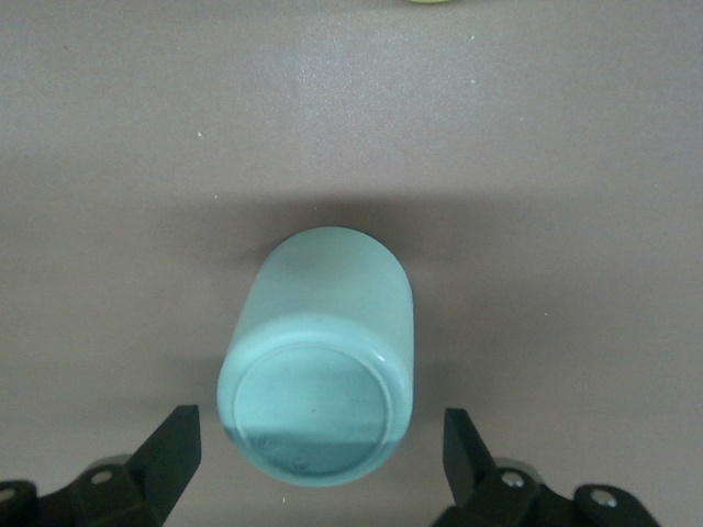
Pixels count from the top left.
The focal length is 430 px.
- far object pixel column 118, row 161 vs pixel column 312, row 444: pixel column 118, row 161
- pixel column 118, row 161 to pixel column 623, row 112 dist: 21.2 cm
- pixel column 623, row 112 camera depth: 17.0 cm
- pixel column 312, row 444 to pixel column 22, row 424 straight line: 19.6 cm
